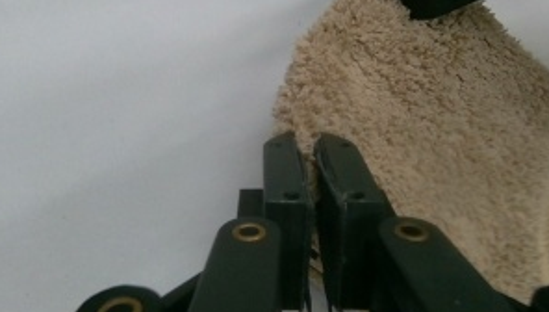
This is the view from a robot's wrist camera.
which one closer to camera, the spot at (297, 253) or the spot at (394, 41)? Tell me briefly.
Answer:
The nearer one is the spot at (297, 253).
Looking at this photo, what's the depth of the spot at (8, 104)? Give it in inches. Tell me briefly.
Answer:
Its depth is about 5.7 inches.
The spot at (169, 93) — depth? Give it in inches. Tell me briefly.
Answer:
I'd estimate 6.5 inches.
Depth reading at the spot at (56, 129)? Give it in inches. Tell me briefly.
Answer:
Somewhere near 5.7 inches.
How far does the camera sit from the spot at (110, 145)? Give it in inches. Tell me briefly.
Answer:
I'd estimate 5.8 inches.
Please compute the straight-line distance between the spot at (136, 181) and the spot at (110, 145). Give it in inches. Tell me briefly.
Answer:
Just about 0.7 inches.
